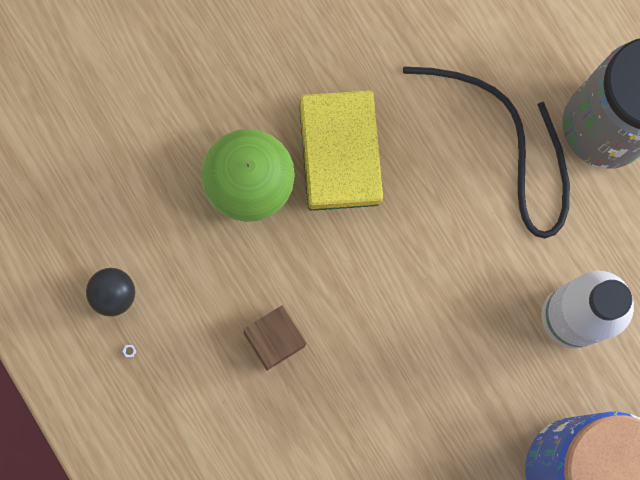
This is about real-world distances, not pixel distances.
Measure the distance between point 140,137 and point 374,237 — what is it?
216 mm

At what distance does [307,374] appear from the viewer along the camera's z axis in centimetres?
109.5

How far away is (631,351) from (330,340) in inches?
10.04

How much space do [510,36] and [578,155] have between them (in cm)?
12.1

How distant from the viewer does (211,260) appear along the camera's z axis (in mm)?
1106

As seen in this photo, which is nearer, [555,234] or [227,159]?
[227,159]

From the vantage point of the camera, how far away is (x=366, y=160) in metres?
1.10

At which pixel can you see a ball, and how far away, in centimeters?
(110, 292), 105.7 centimeters

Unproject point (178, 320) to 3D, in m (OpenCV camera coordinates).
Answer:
(-0.117, 0.067, 1.096)

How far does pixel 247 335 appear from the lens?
3.485 feet

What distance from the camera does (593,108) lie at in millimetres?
1047

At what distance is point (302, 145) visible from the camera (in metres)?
1.13

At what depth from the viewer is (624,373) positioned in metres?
1.11

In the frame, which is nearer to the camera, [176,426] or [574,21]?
[176,426]

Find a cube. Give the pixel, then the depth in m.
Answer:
[274,337], 1.062 m

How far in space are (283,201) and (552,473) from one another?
30.2 cm

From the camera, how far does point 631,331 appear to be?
1.12 meters

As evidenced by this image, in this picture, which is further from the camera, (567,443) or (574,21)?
(574,21)

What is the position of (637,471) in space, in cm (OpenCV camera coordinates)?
(23.1, 16.9, 96.3)
